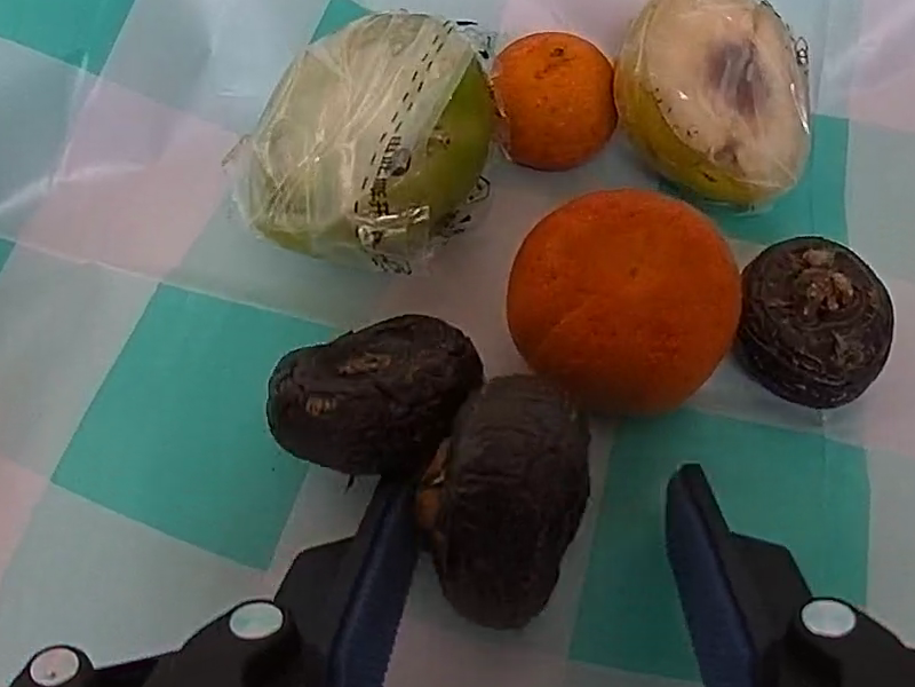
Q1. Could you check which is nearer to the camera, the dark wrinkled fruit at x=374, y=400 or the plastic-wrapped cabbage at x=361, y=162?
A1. the dark wrinkled fruit

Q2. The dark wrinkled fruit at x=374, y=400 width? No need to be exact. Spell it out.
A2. twenty-six millimetres

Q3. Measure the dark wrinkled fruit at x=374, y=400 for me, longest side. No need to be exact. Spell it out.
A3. thirty-nine millimetres

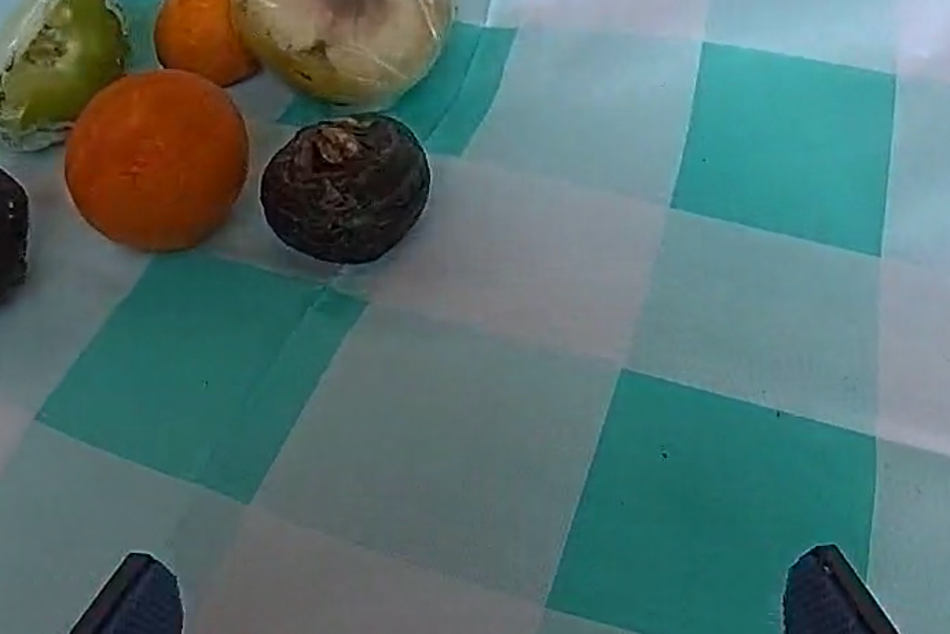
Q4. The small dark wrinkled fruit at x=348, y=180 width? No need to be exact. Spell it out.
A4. thirty-nine millimetres

